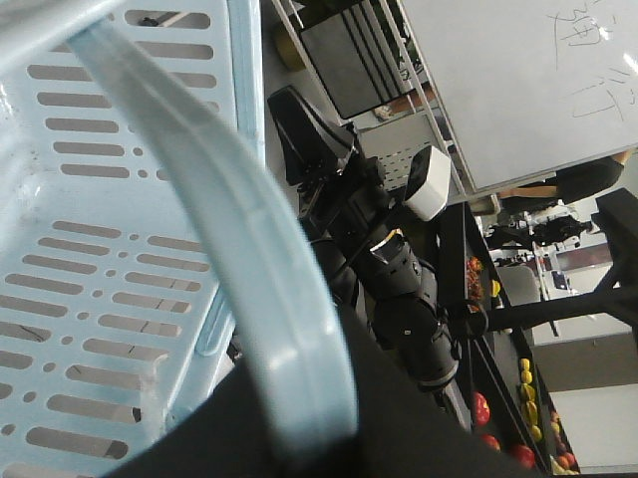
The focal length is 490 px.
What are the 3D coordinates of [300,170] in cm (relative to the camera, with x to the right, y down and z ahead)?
(-0.5, -3.8, 39.6)

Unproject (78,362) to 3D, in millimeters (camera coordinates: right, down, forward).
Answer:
(-117, 74, 255)

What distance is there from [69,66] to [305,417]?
0.963 ft

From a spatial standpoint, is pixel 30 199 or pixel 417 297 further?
pixel 417 297

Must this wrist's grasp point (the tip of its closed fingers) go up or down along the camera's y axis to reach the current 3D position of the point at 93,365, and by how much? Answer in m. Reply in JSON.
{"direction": "down", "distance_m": 0.046}

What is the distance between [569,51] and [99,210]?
5.865 feet

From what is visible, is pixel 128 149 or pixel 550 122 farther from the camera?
pixel 550 122

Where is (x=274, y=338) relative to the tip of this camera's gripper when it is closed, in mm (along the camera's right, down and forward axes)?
(-5, -12, -47)

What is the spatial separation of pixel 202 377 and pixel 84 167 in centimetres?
17.1

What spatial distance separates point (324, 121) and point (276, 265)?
33.3cm

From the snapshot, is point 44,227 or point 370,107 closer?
point 44,227

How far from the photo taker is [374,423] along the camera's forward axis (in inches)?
2.79

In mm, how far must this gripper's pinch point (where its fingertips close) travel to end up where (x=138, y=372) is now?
166

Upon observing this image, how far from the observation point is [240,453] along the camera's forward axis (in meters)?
0.062

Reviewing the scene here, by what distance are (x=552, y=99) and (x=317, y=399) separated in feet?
6.510

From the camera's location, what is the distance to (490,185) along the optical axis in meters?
2.050

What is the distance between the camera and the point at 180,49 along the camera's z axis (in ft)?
0.910

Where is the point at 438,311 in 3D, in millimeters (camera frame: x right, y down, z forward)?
(125, 89, 473)

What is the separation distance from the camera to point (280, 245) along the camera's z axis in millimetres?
72

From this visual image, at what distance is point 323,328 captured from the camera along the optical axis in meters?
0.077

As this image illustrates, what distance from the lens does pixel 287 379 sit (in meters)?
0.075

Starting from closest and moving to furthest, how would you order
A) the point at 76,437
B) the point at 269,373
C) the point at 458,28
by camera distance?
the point at 269,373
the point at 76,437
the point at 458,28

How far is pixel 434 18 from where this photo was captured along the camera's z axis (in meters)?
1.737

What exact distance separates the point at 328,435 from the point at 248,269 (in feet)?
0.095

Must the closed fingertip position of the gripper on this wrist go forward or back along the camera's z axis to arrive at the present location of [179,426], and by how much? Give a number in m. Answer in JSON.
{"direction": "back", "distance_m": 0.050}

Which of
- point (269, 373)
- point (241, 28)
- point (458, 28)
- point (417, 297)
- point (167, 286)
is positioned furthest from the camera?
point (458, 28)

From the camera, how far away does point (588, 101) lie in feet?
5.794
